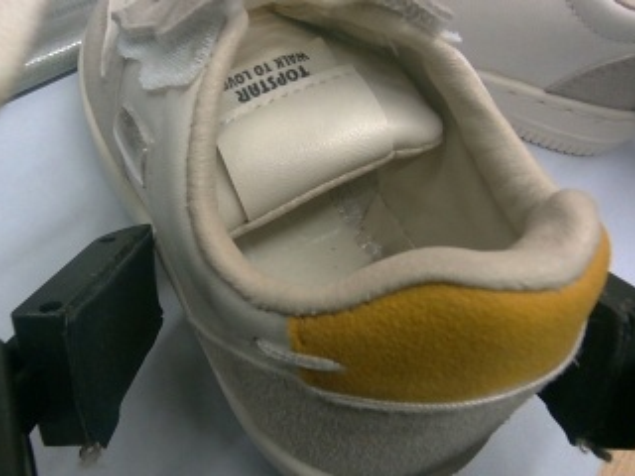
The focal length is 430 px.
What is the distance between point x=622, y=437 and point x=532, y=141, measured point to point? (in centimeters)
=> 12.9 centimeters
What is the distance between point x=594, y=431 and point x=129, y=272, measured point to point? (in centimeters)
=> 7.6 centimeters
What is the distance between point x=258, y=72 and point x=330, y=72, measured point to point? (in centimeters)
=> 1.3 centimeters
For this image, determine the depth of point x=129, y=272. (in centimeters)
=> 7.4 centimeters
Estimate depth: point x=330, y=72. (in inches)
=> 3.1 inches
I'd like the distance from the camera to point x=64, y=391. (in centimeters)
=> 5.7 centimeters
